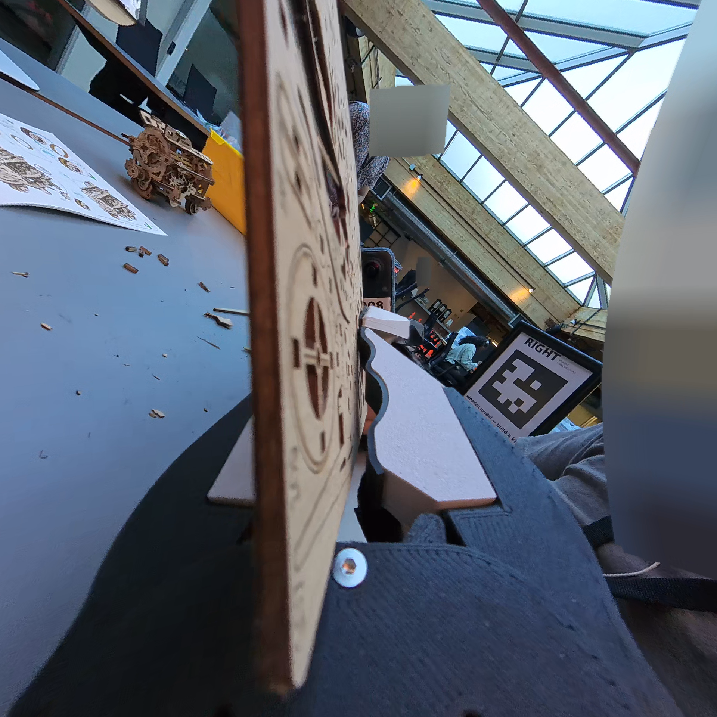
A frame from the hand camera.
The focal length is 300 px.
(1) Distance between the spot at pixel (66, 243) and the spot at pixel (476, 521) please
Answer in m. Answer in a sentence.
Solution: The distance of the spot at pixel (66, 243) from the spot at pixel (476, 521) is about 0.282 meters.
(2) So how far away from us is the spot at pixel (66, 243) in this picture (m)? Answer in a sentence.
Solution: Measured from the camera, the spot at pixel (66, 243) is 0.201 meters away.
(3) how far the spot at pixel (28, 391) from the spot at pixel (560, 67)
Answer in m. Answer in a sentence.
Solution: The spot at pixel (28, 391) and the spot at pixel (560, 67) are 6.813 meters apart.
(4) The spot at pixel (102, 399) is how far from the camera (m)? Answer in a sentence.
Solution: The camera sees the spot at pixel (102, 399) at a depth of 0.140 meters.
